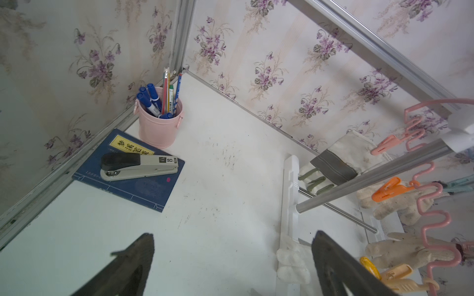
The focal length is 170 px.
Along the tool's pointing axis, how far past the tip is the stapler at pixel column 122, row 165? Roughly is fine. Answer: About 0.21 m.
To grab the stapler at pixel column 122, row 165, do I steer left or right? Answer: Left.
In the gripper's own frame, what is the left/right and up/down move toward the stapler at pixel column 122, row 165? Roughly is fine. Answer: Left 0.22 m / down 0.09 m.
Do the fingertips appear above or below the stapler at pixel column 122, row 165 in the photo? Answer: Below.
